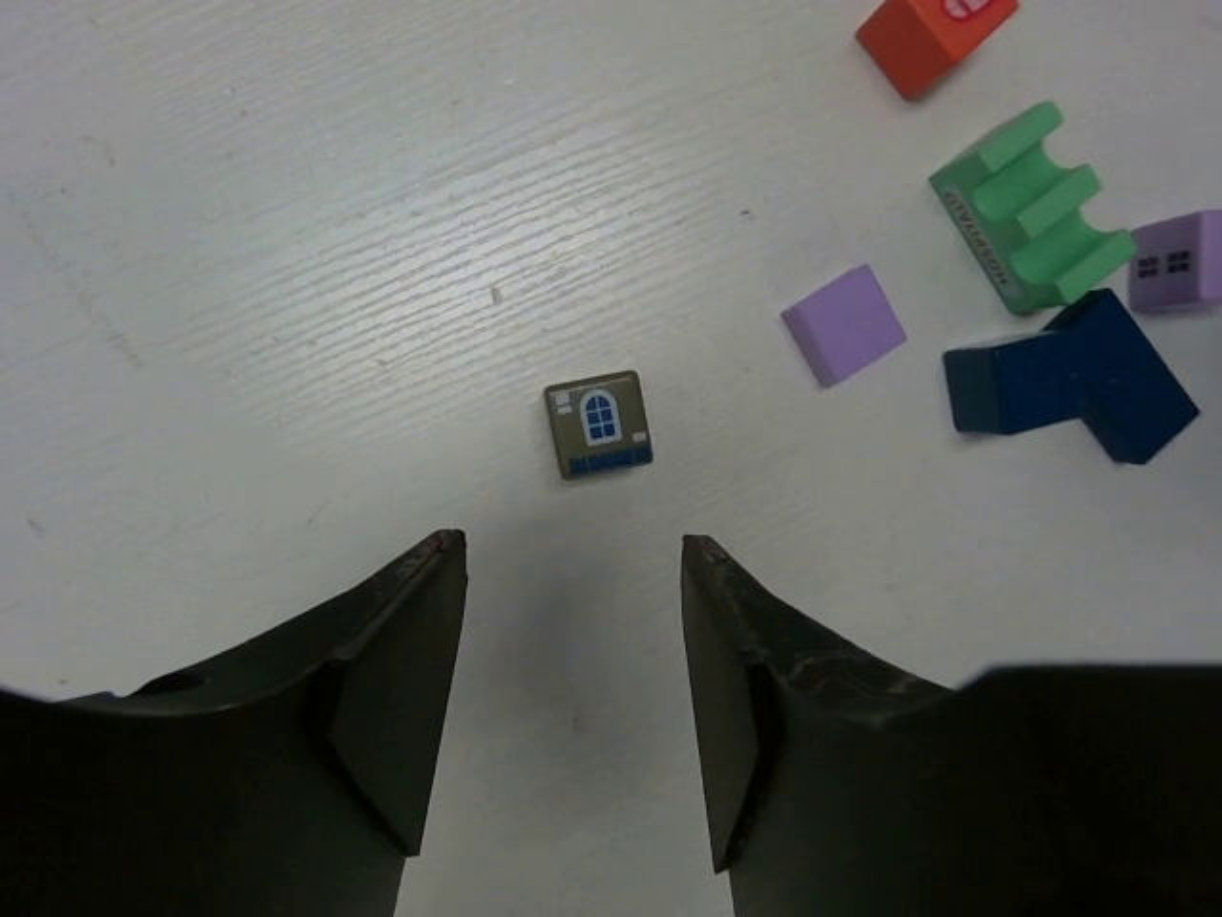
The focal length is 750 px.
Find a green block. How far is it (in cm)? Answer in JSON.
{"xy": [1012, 201], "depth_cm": 24.6}
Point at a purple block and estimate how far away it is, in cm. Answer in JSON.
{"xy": [846, 325], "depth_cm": 25.0}
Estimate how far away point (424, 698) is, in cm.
11.7
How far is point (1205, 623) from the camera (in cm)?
29.2
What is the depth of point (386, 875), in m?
0.099
